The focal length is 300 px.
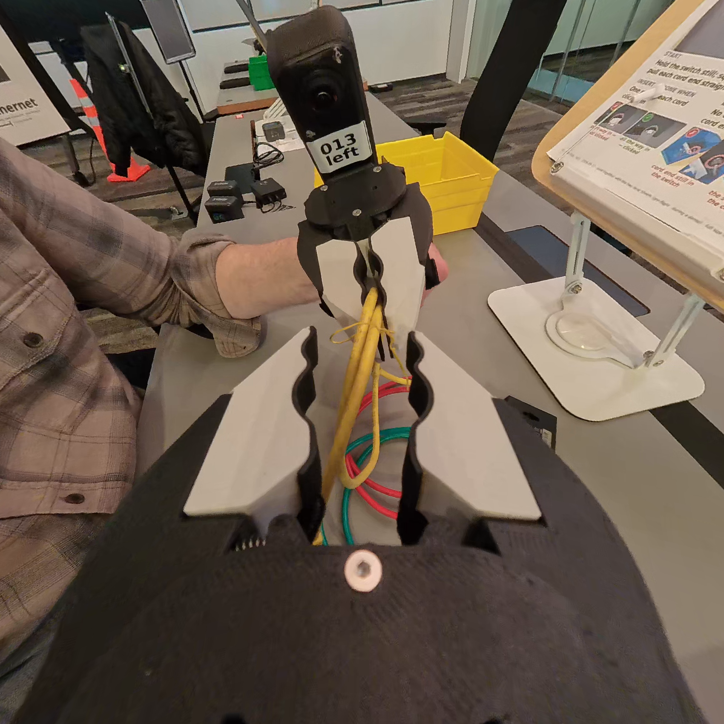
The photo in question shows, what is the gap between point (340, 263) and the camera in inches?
7.47

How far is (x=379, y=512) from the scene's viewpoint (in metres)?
0.292

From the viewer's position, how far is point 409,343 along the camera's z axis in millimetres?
127

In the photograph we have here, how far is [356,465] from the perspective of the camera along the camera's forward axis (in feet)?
1.050

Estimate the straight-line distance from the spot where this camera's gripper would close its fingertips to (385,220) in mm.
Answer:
90

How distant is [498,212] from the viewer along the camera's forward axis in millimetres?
615

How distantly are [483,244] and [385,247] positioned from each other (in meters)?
0.443

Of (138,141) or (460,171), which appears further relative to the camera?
(138,141)

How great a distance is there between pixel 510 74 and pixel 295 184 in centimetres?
78.5

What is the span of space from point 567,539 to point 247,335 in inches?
16.30

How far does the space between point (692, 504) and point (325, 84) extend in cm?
43.6

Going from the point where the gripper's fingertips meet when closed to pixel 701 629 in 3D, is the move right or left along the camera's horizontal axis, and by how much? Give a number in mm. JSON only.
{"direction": "right", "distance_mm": 251}

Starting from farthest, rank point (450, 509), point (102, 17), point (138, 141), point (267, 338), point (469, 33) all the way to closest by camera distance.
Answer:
point (469, 33) → point (102, 17) → point (138, 141) → point (267, 338) → point (450, 509)

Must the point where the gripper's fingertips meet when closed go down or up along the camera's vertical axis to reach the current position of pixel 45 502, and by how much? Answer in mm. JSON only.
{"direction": "down", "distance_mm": 127}

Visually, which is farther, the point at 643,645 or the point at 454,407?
the point at 454,407

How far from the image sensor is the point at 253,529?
6.4cm

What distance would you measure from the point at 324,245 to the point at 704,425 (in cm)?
42.4

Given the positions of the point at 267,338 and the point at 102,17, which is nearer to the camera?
the point at 267,338

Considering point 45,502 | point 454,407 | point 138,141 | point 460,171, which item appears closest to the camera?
point 454,407

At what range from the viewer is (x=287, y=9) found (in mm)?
3448

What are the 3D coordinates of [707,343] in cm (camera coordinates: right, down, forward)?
(43.2, -2.3, 38.0)

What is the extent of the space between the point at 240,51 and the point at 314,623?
5.325 metres

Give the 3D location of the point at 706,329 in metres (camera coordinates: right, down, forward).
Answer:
(0.446, -0.042, 0.393)

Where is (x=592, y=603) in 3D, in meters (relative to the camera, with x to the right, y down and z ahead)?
(0.038, 0.039, 0.049)

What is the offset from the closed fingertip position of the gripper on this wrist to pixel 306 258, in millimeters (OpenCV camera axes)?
(-38, -54, 49)

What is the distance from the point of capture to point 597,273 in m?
0.477

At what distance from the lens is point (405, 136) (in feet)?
3.514
